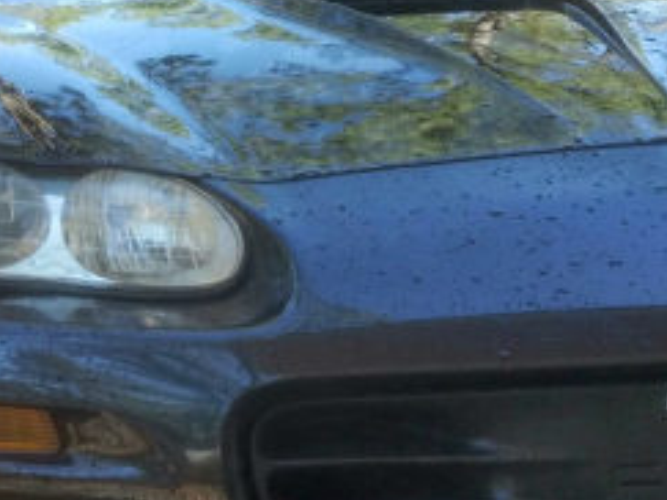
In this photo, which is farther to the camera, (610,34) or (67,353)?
(610,34)

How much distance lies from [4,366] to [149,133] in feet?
1.07

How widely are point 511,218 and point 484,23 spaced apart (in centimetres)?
65

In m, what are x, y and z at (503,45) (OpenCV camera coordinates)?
(0.22, -0.27, 1.94)

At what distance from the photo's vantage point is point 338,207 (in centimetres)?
148

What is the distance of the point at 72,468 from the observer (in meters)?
1.36

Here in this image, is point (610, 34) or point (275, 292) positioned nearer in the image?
point (275, 292)

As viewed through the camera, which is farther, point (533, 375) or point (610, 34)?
point (610, 34)

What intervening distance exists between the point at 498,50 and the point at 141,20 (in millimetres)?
493

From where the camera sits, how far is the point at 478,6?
2.18m

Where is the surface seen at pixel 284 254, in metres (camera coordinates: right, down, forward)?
(-0.05, 0.00, 1.43)

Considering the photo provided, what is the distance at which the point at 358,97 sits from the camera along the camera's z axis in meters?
1.70

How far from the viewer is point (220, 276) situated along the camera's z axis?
1420 mm

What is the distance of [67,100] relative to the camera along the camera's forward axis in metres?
1.61

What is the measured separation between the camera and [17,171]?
1.48 meters

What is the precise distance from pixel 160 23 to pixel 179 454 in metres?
0.81

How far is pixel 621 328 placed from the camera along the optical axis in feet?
4.61

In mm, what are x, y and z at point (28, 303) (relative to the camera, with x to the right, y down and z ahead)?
(-300, 53, 1396)

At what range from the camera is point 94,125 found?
5.10 ft

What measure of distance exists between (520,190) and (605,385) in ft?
0.77

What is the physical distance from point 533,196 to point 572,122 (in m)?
0.18
